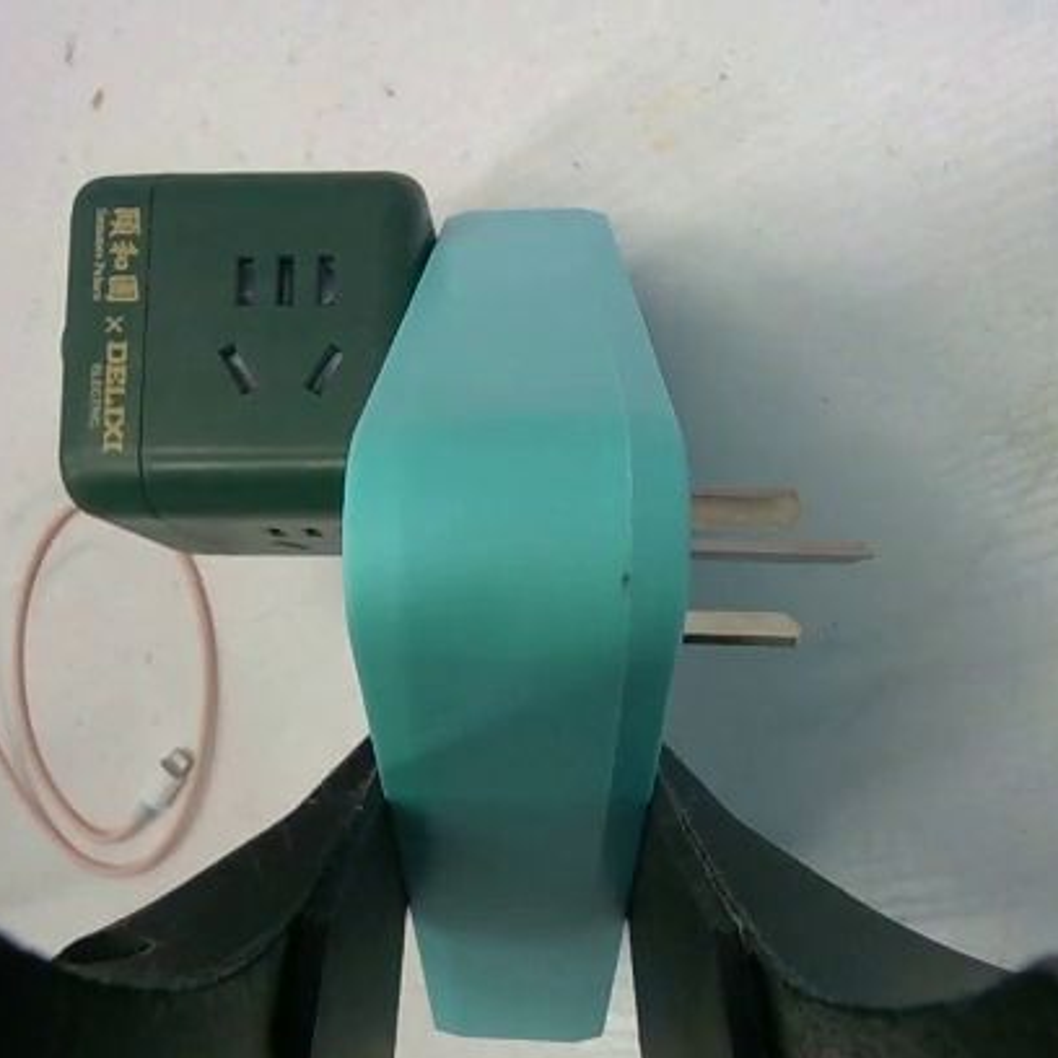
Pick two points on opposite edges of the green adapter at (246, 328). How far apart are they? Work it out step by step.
True span ≈ 6.0 cm
Edge pixels: (239, 553), (251, 175)
Span in the image = √((251 - 239)² + (553 - 175)²) = 378 px
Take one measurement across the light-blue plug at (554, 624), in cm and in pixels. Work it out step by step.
True span ≈ 3.1 cm
Edge pixels: (351, 624), (683, 624)
Span in the image = 683 - 351 = 332 px
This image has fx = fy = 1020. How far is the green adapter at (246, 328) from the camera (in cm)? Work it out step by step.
Distance = focal length · true span / span in the image = 1020 · 6.0 / 378 = 16.2 cm
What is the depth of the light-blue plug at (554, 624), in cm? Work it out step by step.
Distance = focal length · true span / span in the image = 1020 · 3.1 / 332 = 9.5 cm
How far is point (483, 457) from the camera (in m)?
0.10
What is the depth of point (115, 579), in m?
0.32
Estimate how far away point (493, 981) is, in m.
0.15
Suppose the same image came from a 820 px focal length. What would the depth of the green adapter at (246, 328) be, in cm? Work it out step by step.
Distance = focal length · true span / span in the image = 820 · 6.0 / 378 = 13.0 cm
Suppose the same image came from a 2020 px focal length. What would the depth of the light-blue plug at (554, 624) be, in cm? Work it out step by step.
Distance = focal length · true span / span in the image = 2020 · 3.1 / 332 = 18.9 cm
